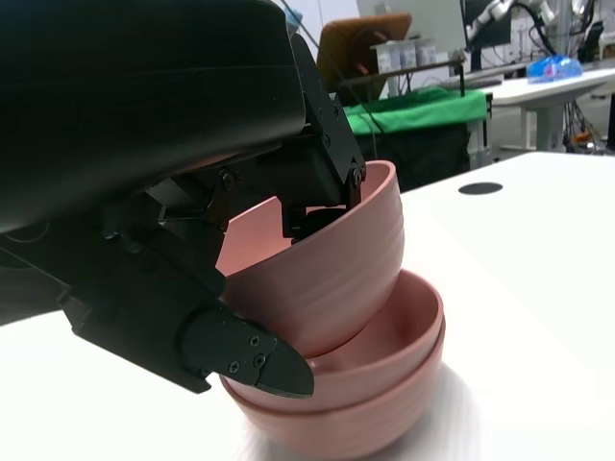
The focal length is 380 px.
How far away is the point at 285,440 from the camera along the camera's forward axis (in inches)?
6.91

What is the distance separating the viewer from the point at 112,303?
0.263ft

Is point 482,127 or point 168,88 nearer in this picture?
point 168,88

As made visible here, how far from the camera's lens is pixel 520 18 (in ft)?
8.981

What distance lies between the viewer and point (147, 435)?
23.8 centimetres

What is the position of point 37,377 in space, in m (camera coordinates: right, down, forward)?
(-0.234, 0.126, 0.321)

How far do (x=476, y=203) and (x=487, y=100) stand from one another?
58.3cm

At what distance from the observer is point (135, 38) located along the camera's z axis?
6.0cm

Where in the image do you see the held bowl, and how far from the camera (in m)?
[327,264], 0.133 m

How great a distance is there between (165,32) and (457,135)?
100.0 centimetres

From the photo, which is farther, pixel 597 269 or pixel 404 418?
pixel 597 269

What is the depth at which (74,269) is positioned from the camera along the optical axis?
0.246 ft

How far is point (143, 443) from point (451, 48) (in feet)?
4.555

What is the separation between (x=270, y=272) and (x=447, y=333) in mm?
192

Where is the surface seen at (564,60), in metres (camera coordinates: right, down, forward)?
(0.862, -0.586, 1.291)

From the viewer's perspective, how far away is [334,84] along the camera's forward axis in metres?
1.136

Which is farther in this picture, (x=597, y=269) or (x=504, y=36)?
(x=504, y=36)

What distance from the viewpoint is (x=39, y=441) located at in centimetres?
25.0
